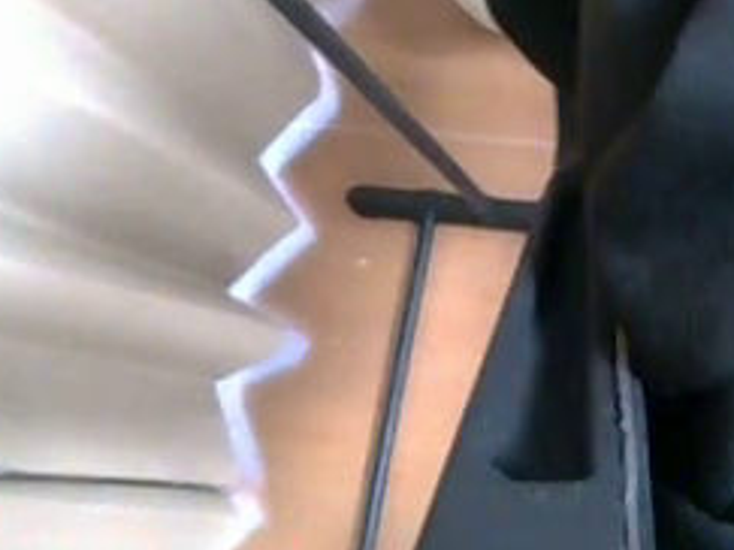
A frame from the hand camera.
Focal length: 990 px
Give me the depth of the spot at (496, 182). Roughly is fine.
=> 1.3 m
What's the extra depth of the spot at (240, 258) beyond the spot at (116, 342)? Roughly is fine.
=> 0.2 m
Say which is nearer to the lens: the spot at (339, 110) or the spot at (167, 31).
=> the spot at (167, 31)
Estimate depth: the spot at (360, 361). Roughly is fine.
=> 1.3 m
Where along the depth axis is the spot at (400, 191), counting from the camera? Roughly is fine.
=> 1.4 m
